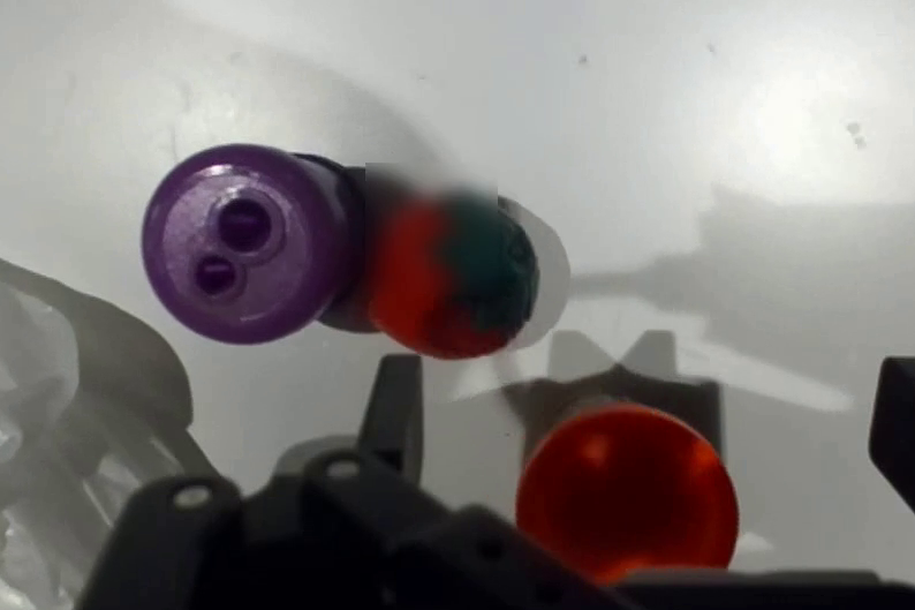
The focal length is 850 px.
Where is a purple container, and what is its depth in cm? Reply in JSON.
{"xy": [255, 216], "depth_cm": 18.6}
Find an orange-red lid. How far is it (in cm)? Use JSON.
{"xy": [624, 504], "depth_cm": 18.9}
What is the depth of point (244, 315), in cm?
18.7
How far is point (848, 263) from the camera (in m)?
0.239
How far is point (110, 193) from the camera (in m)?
0.245
